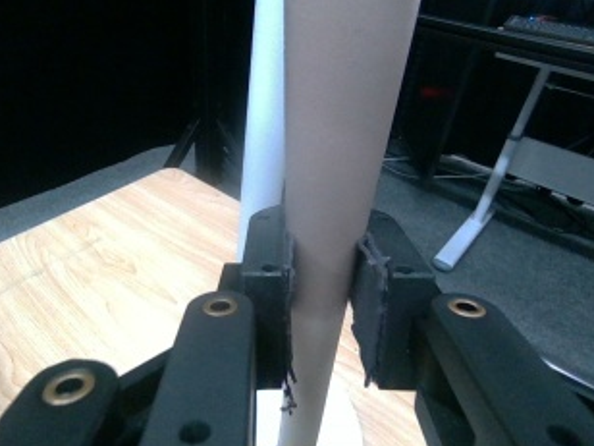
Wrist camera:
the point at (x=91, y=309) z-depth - 0.44 m
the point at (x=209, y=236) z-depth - 0.56 m
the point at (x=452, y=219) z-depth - 1.75 m
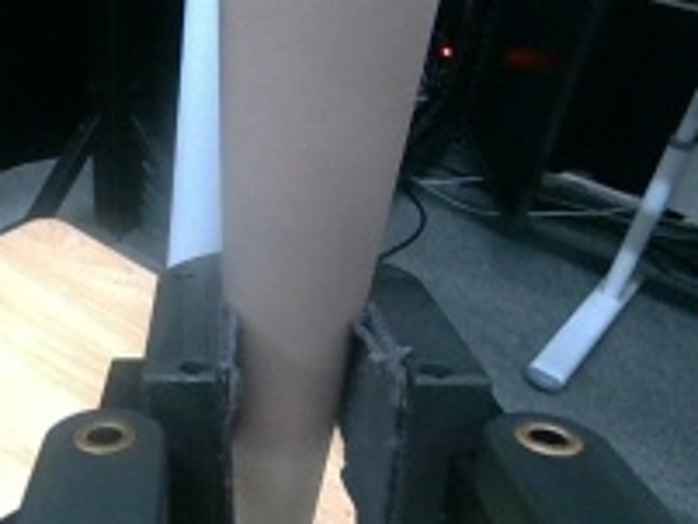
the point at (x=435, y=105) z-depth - 2.22 m
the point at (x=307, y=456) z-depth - 0.10 m
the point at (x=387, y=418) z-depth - 0.08 m
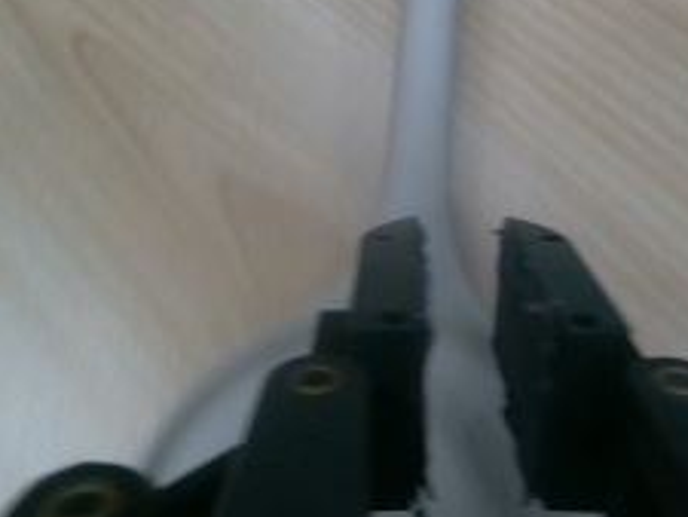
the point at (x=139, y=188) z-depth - 0.16 m
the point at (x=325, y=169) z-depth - 0.16 m
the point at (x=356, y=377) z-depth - 0.07 m
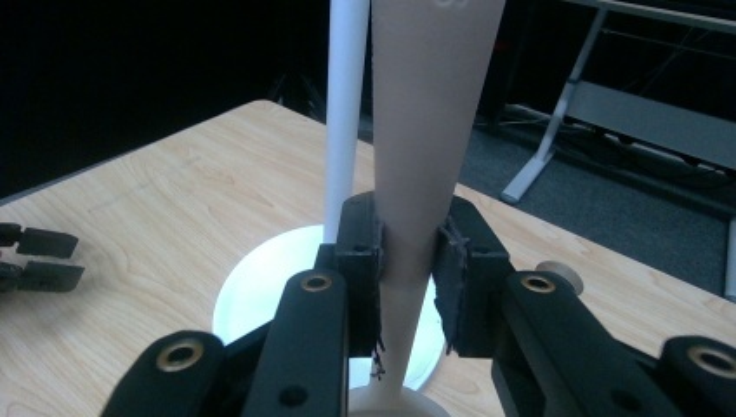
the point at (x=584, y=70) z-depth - 1.42 m
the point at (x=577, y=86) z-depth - 1.45 m
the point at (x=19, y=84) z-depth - 1.09 m
